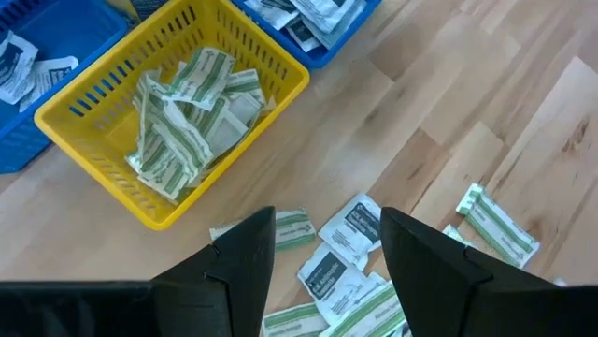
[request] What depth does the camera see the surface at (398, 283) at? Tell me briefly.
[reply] From the viewpoint of this photo, the surface at (398, 283) is 8.8 cm away.
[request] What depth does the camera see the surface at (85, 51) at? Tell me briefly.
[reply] From the viewpoint of this photo, the surface at (85, 51) is 25.1 cm away.
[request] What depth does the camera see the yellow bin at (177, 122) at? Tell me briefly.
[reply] From the viewpoint of this photo, the yellow bin at (177, 122) is 21.9 cm away.
